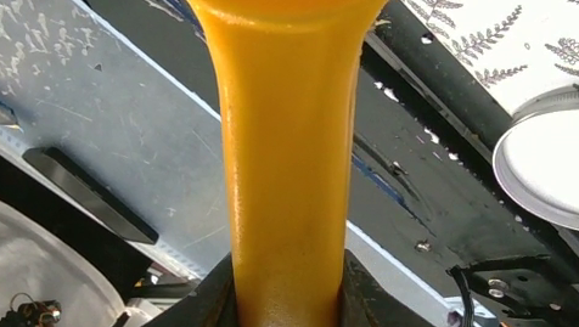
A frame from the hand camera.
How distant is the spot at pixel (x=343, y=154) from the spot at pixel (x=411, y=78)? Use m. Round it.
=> About 0.18 m
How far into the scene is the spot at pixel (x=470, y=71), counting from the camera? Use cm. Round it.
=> About 23 cm
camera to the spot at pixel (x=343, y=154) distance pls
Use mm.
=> About 90 mm
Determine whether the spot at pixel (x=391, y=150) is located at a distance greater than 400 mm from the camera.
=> No
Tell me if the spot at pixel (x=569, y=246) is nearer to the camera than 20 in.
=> Yes
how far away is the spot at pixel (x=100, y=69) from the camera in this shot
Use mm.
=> About 374 mm
